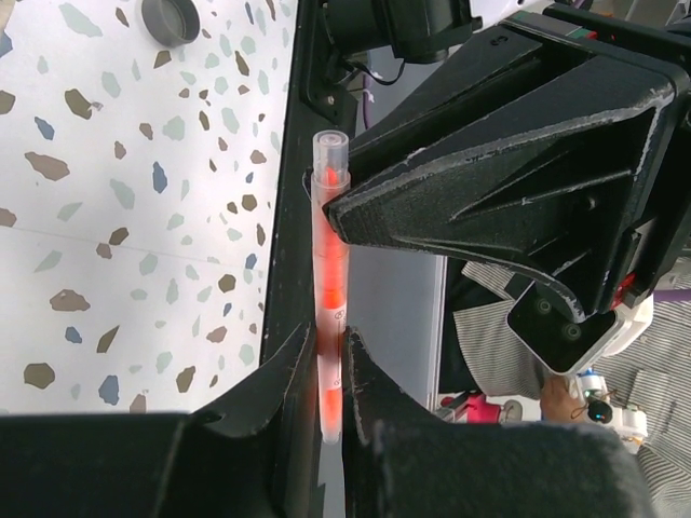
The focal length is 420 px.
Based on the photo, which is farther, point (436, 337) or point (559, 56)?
point (436, 337)

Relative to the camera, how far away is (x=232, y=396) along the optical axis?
0.084 m

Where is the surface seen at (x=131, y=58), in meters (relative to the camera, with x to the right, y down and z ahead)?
(-0.135, -0.124, 0.254)

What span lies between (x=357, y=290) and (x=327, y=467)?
21.0 cm

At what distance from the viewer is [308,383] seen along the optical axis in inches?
4.42

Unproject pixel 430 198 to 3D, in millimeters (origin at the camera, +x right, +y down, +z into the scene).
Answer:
(20, -17, 109)

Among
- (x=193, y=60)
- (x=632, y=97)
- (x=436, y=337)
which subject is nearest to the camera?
(x=632, y=97)

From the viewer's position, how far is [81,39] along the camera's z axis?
8.98 inches

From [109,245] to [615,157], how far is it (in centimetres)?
25.3

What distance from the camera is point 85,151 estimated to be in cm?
23.2

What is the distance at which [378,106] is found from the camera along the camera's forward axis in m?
0.558

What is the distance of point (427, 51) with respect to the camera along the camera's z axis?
0.382m

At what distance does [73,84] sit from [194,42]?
0.101 meters

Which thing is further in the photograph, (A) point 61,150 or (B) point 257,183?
(B) point 257,183

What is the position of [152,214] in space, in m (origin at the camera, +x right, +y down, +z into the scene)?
(-0.130, -0.031, 0.272)

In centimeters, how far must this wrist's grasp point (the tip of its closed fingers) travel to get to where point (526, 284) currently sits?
12.1

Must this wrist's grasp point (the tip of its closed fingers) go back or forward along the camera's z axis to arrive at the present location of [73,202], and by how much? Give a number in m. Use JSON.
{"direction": "forward", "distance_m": 0.079}

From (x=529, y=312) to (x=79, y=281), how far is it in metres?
0.243

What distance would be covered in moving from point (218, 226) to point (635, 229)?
27.2 cm

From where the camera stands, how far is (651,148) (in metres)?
0.110

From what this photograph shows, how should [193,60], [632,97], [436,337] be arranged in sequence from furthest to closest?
1. [436,337]
2. [193,60]
3. [632,97]

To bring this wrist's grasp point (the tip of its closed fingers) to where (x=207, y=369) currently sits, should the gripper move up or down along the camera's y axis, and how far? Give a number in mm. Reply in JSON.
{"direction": "down", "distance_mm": 57}

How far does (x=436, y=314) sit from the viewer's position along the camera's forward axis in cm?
86.4

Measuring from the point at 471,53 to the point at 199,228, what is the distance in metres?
0.237

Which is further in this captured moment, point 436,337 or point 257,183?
point 436,337

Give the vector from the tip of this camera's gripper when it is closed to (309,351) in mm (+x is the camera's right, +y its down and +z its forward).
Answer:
(-4, 1, -28)

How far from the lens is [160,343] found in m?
0.280
